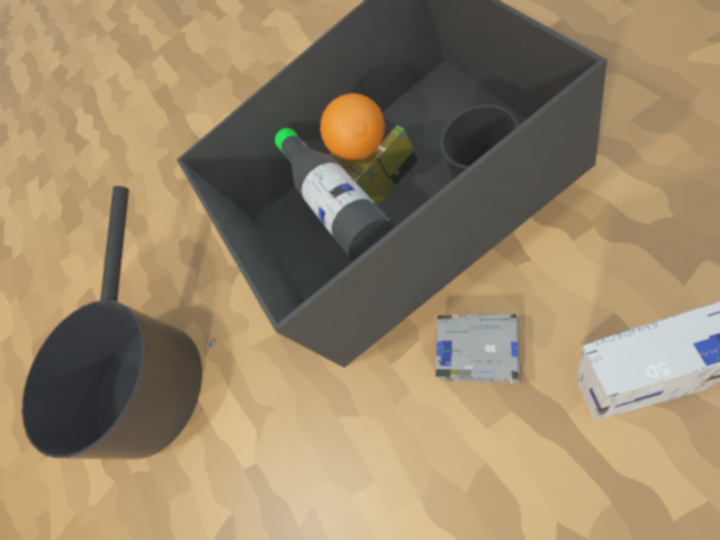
Checking the pot located at [106, 371] against the spot at pixel [360, 309], the farther from the camera turns out to be the pot located at [106, 371].
Checking the box located at [651, 362] against the bottle located at [334, 197], the farther from the camera turns out to be the bottle.
Checking the spot at pixel [713, 379] against the spot at pixel [51, 406], the farther from the camera turns out to be the spot at pixel [51, 406].
Checking the spot at pixel [576, 349] against the spot at pixel [280, 158], the farther from the camera turns out to be the spot at pixel [280, 158].
The distance between the lens and the spot at pixel [703, 98] is 562 mm.
